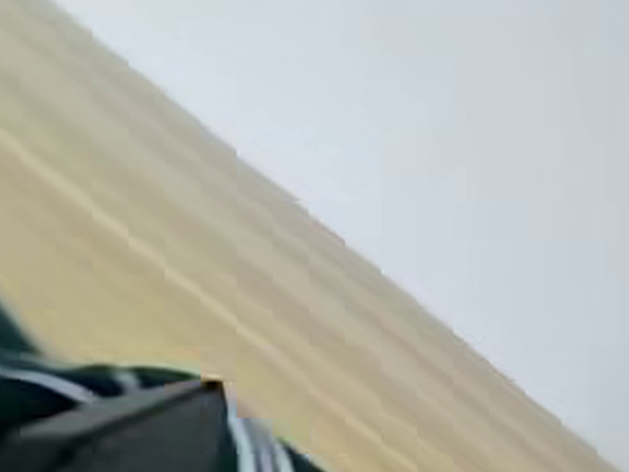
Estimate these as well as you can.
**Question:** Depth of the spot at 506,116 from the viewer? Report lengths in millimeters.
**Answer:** Roughly 593 millimeters

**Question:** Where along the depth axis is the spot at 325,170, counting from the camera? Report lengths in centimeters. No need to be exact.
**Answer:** Roughly 63 centimeters

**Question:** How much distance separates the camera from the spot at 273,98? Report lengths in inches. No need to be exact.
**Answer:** Roughly 25 inches

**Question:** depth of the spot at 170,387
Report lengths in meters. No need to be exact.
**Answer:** Roughly 0.09 meters

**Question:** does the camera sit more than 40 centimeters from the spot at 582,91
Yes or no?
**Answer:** Yes

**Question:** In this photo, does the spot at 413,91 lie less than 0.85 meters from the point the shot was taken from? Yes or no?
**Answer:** Yes

